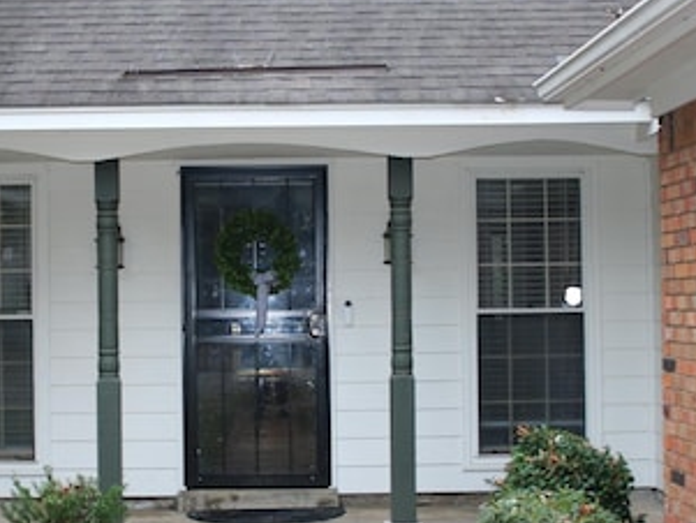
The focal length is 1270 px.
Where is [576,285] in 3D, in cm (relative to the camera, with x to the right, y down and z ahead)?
(161, 17, 906)

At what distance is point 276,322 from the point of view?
29.0ft

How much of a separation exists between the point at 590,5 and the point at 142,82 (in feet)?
10.2

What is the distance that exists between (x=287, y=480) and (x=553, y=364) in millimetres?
2044

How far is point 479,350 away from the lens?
8.99 meters

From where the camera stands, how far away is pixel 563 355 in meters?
9.06

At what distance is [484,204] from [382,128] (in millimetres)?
1764

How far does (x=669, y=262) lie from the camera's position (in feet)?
19.2

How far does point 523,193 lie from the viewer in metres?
9.07

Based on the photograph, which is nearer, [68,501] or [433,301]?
[68,501]

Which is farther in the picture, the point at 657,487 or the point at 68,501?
the point at 657,487

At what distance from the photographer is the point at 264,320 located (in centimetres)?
881

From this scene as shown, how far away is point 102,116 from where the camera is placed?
287 inches

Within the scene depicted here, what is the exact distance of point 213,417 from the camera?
880 cm

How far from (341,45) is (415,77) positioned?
0.70m

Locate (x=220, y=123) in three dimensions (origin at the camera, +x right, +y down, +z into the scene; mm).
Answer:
(-737, -796, 7319)

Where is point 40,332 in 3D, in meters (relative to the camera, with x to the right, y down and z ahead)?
(-2.15, 0.49, 8.74)

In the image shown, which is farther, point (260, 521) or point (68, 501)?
point (260, 521)

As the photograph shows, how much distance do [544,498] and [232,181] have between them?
396 cm

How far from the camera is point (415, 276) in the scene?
8.93 metres

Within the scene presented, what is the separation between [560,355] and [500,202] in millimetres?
1159
